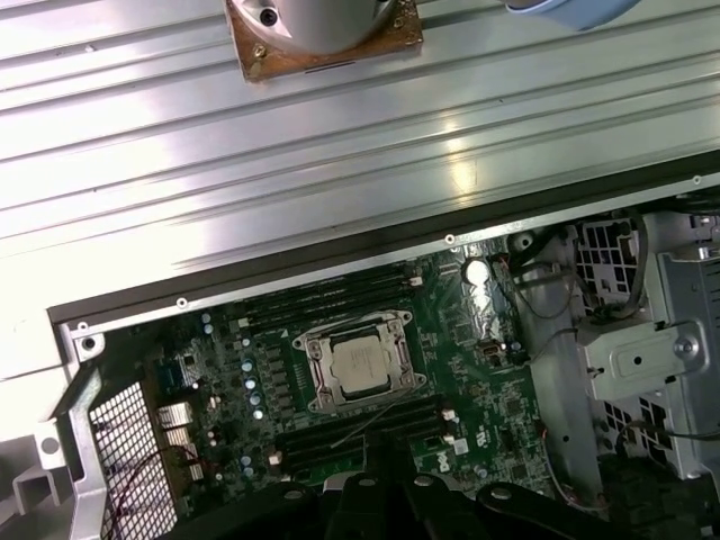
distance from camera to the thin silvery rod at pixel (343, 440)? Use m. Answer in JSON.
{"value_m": 0.374}
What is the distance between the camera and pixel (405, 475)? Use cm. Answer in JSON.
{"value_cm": 11.5}
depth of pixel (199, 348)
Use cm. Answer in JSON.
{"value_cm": 36.8}
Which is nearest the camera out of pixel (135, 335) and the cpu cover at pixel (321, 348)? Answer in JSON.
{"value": "pixel (135, 335)"}
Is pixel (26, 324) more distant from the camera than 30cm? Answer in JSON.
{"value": false}
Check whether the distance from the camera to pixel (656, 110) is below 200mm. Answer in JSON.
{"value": false}
